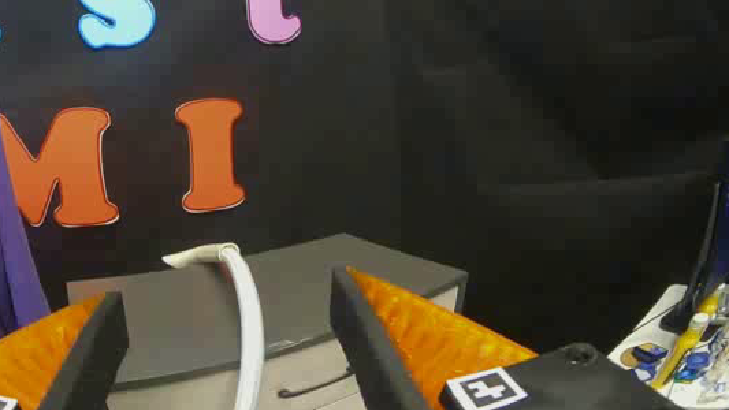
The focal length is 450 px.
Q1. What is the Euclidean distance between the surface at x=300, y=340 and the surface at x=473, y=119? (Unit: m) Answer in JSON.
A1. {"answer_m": 0.994}

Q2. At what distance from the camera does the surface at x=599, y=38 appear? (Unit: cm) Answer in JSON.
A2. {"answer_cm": 98.0}

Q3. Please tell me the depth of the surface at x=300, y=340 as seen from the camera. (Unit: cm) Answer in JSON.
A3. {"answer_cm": 51.4}

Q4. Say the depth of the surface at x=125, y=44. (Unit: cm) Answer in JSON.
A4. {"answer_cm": 89.5}

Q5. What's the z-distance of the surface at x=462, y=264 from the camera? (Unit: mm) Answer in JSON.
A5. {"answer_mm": 1384}

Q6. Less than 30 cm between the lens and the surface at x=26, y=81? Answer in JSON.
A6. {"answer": false}

